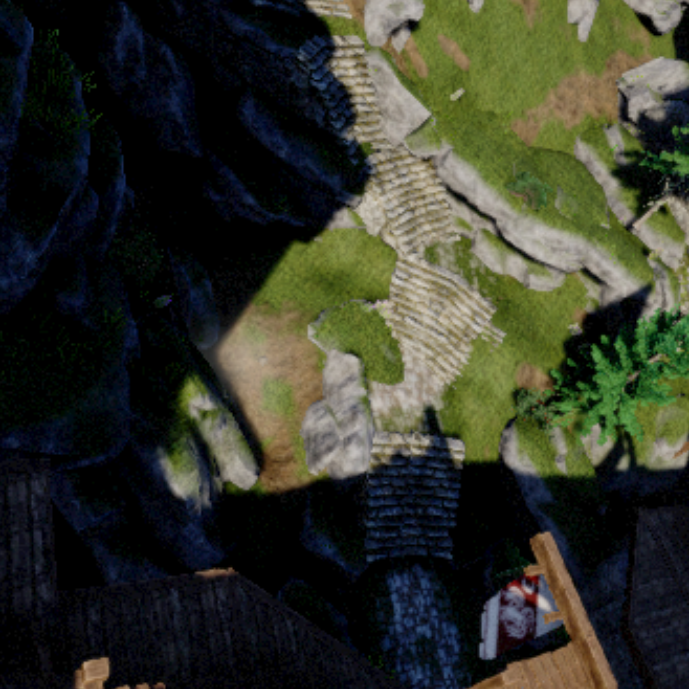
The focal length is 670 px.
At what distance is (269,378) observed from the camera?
2292 cm

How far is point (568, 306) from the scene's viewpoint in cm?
2743

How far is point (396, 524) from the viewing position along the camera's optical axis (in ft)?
71.0

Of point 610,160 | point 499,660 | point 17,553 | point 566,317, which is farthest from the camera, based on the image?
point 610,160

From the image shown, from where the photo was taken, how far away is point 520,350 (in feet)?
84.3

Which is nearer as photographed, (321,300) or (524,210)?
(321,300)

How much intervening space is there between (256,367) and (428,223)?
929 cm

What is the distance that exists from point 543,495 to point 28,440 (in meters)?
16.9

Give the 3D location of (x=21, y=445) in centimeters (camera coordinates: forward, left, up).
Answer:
(1426, 639, -207)

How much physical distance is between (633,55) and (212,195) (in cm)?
2493

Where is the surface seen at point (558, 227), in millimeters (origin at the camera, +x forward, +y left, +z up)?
(26429, -8704, 4682)

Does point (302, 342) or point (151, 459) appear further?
point (302, 342)

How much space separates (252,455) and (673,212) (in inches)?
907

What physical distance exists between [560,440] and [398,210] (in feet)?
35.1

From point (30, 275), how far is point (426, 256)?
603 inches

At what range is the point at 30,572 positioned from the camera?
11.5m

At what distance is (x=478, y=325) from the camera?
25.6 meters

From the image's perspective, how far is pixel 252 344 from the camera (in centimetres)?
2327

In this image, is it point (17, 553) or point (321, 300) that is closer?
point (17, 553)

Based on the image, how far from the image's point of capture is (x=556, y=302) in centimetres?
2729

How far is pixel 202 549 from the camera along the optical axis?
1844 centimetres

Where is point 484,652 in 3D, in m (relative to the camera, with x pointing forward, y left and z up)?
(13.05, -2.89, -6.27)

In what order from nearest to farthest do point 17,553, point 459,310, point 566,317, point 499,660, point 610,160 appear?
point 17,553 → point 499,660 → point 459,310 → point 566,317 → point 610,160
